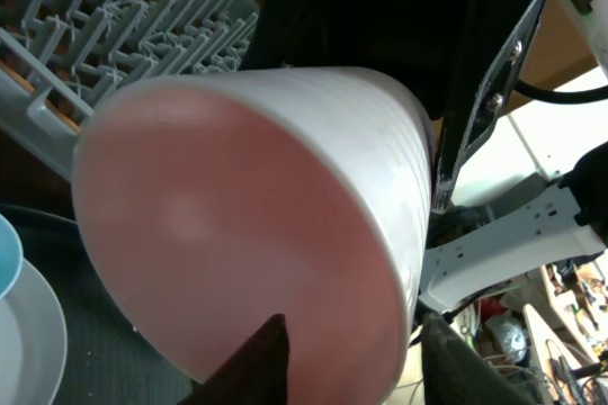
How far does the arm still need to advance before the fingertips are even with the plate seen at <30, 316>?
13.2 centimetres
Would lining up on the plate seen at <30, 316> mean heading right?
No
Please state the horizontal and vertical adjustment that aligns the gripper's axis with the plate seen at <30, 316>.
Left by 24.1 centimetres / down by 12.1 centimetres
